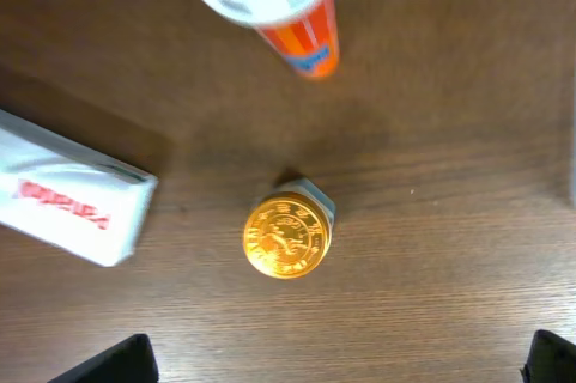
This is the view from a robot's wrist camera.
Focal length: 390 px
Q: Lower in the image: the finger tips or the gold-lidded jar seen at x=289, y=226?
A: the finger tips
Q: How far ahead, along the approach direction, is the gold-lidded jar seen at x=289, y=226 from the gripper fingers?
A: 84 millimetres
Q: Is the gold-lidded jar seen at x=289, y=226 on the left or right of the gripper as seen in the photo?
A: left
